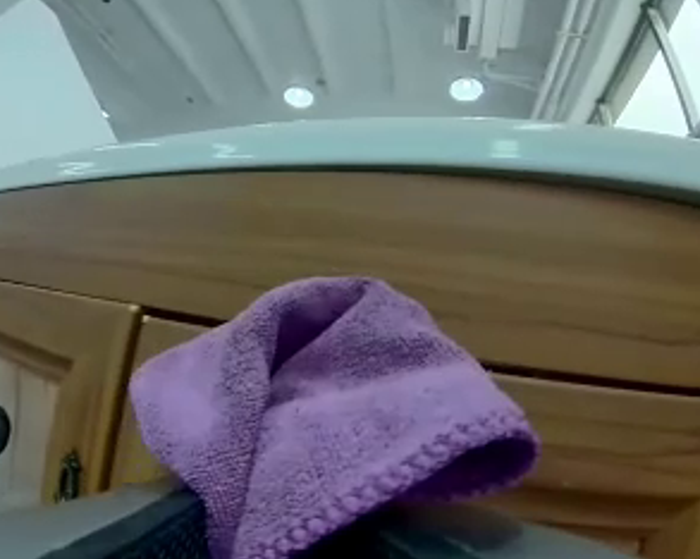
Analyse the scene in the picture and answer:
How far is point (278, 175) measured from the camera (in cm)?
15.6

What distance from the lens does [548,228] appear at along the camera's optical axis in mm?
132

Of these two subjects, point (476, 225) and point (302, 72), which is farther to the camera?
point (302, 72)

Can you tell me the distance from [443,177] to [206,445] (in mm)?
126

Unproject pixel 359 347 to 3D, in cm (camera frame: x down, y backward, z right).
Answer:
(1.9, -10.3, 0.3)

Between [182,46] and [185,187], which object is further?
[182,46]

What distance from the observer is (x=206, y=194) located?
0.160 meters

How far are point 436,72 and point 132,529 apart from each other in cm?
642.7

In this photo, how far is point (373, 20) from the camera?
177.56 inches

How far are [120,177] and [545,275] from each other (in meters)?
0.212

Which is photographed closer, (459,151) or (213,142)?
(459,151)

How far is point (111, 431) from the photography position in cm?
13.4

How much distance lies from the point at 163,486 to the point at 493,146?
16.3 cm

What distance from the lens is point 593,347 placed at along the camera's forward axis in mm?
119

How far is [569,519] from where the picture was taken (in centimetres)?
10.6

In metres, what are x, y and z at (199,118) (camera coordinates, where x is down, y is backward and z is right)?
(-3.107, -6.091, -2.714)

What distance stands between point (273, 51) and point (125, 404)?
6277mm

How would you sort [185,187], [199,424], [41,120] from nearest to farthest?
[199,424]
[185,187]
[41,120]

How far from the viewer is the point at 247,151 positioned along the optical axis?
0.162m

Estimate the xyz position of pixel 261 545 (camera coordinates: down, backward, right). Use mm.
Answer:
(52, -59, -15)

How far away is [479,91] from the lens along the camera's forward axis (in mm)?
5485

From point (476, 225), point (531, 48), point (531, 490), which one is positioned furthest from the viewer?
point (531, 48)

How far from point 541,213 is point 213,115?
23.797 ft
